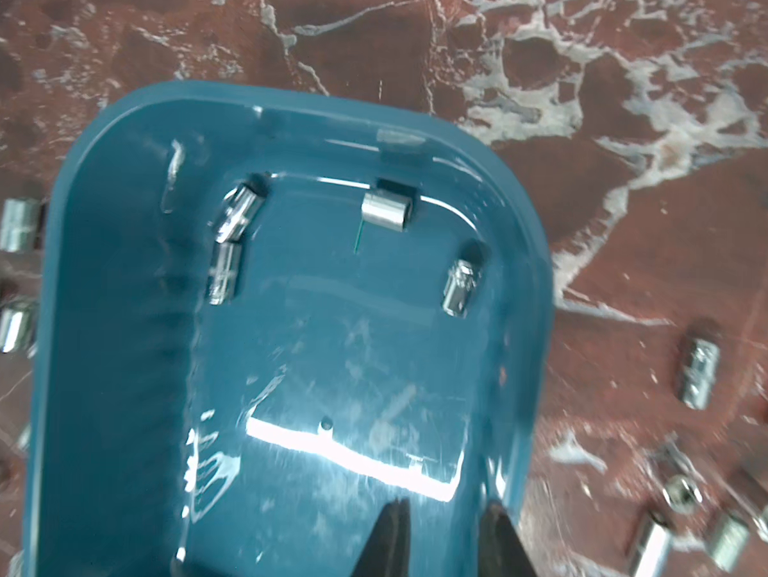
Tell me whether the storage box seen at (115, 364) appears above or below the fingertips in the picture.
above
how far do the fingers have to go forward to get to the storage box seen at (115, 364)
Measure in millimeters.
74mm
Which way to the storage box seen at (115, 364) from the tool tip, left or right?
left
